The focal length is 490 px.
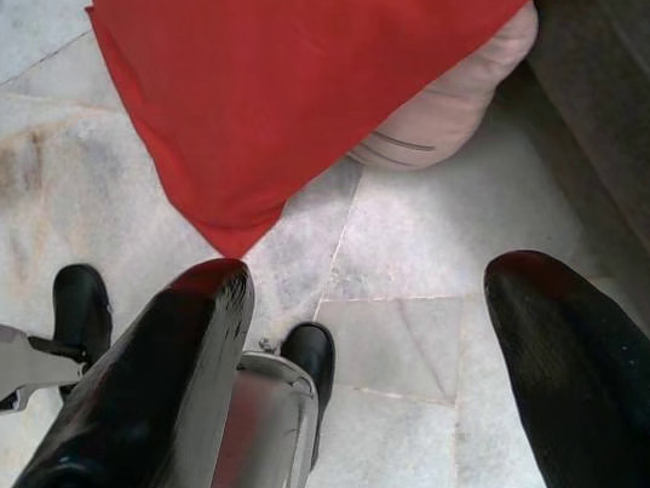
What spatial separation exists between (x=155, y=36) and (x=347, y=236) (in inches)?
12.78

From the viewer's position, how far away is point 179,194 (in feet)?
2.03

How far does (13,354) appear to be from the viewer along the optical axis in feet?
1.53

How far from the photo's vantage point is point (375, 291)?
2.095 ft

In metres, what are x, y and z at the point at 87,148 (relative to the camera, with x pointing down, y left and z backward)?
(-0.132, 0.327, -0.668)

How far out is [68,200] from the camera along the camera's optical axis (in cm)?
66.8

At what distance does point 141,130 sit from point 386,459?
53.5 cm

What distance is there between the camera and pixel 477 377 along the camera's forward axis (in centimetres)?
62.8

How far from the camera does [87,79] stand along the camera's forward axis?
67.2 centimetres

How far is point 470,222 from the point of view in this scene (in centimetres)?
63.3

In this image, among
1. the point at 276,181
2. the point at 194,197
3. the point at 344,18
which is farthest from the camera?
the point at 194,197

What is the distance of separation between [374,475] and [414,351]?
0.547ft

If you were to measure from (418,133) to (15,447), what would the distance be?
66.8 cm

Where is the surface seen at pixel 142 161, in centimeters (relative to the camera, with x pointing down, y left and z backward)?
(-11.2, 24.9, -66.2)

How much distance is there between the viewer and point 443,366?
0.63 meters

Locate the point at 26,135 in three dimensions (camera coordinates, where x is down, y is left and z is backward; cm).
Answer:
(-15.2, 41.7, -67.6)

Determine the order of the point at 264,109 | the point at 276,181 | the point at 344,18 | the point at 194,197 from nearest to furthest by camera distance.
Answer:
the point at 344,18
the point at 264,109
the point at 276,181
the point at 194,197

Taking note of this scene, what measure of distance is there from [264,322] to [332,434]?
0.554ft

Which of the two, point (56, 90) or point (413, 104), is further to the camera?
point (56, 90)

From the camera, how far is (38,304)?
0.67 m

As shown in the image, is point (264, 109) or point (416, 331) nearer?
point (264, 109)

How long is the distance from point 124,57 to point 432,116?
0.41 m

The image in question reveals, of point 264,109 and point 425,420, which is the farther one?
point 425,420
